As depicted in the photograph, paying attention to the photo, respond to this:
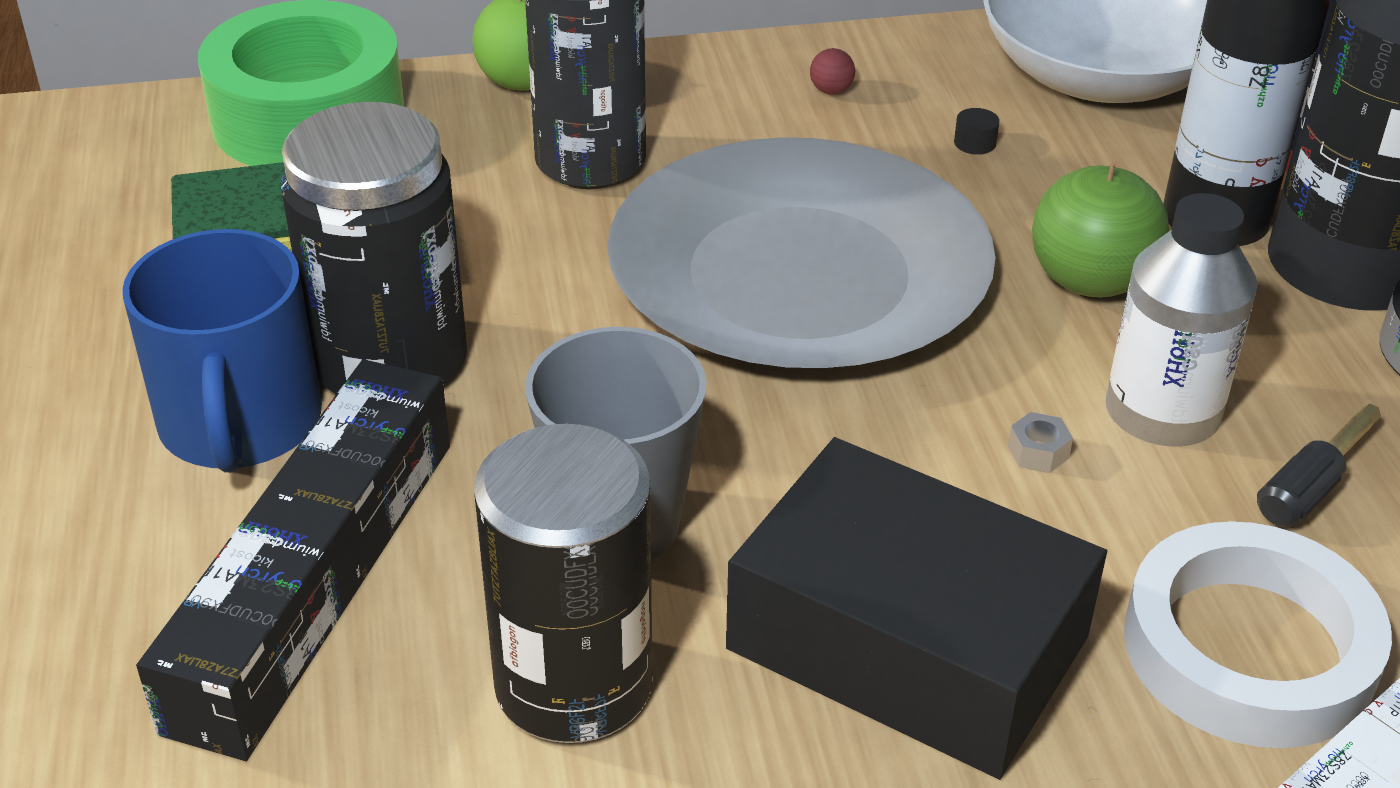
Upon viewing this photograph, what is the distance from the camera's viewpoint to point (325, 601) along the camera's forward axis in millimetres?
766

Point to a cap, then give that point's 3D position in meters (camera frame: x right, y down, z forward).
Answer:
[976,131], at (0.161, -0.153, 1.053)

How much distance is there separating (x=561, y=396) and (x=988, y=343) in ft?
0.810

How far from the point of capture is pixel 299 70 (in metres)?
1.106

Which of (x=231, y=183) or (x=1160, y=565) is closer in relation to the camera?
(x=1160, y=565)

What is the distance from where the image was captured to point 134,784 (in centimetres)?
71.8

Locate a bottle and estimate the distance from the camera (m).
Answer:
(1183, 326), 0.826 m

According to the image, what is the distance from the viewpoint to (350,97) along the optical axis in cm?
102.6

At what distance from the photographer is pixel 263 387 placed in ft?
2.733

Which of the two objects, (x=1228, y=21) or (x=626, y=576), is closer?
(x=626, y=576)

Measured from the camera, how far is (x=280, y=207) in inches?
37.58

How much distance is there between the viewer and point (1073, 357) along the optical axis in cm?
92.3

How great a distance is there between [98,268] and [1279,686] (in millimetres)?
636

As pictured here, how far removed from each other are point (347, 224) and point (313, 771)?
0.245 metres

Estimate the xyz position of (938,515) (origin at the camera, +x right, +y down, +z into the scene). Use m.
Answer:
(0.100, 0.051, 0.758)

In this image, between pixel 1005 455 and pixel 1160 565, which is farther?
pixel 1005 455

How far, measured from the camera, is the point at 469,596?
0.795 meters

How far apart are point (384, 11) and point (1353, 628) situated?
0.913 m

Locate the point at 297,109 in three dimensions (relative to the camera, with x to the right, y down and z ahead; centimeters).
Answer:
(-22.7, -16.0, 101.6)
